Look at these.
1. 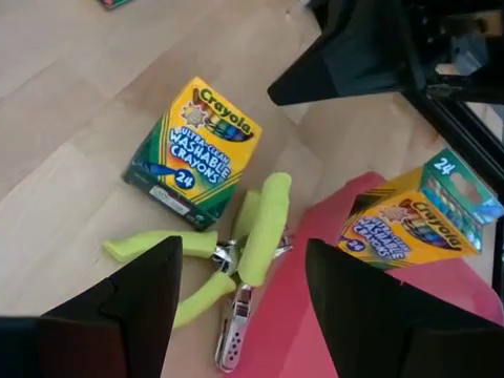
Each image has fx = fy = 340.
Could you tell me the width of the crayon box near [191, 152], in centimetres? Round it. 7
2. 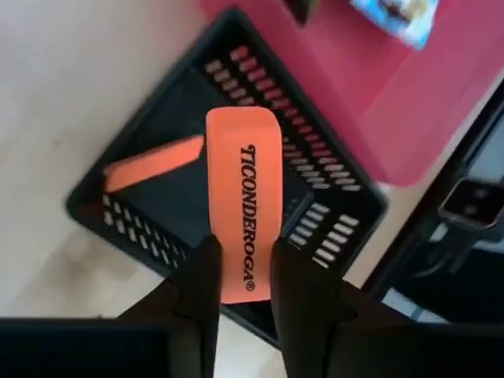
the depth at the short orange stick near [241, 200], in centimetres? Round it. 10
